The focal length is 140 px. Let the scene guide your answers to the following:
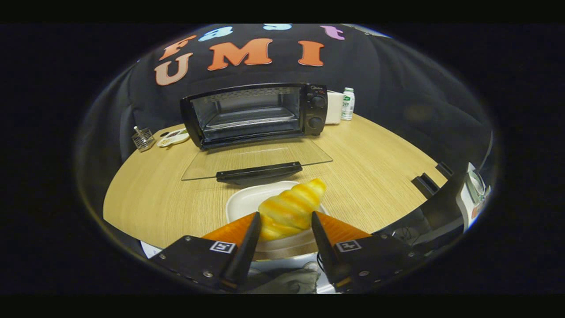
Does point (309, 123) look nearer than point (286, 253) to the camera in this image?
No

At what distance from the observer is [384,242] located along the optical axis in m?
0.061

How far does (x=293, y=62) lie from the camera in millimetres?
675

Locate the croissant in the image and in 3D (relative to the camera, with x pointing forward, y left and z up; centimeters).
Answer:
[291, 208], at (14.2, -0.6, -5.1)

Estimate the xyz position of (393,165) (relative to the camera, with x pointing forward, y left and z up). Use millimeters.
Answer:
(290, -267, -3)

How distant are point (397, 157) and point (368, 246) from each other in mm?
378

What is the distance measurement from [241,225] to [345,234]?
87 mm

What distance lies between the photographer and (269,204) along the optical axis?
0.151m

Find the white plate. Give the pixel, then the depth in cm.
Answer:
(246, 199), 22.4 cm

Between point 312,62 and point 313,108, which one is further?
point 312,62

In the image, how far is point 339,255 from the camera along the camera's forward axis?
0.195ft

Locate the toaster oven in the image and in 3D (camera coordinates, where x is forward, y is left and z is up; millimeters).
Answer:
(253, 113), at (439, 108, 195)

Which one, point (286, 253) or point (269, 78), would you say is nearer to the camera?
point (286, 253)

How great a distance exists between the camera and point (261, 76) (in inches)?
28.58

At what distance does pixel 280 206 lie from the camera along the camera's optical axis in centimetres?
14.5

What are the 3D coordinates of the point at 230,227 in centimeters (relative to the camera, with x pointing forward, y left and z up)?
(10.5, 4.8, -6.0)

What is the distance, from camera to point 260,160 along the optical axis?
0.322 metres

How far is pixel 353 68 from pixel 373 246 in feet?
3.745

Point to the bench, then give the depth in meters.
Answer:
(375, 176), 0.266 meters

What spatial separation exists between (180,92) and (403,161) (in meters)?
1.237

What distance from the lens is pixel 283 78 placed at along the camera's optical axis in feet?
2.474
